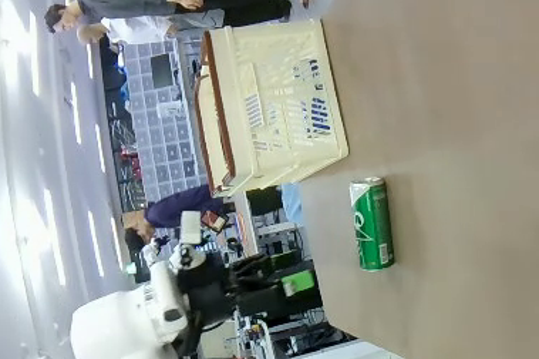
Quick check: how far is the green can @ (x=371, y=224) from the Shopping basket @ (x=275, y=101)? -> 0.262 m.
Looking at this picture, how long is the green can @ (x=371, y=224)? -> 0.133 m.
How wide does the hand have to open to take the green can @ (x=371, y=224)? -> 0.051 m.
Along the viewing direction, how far away is the Shopping basket @ (x=275, y=101)? -> 0.795 m.
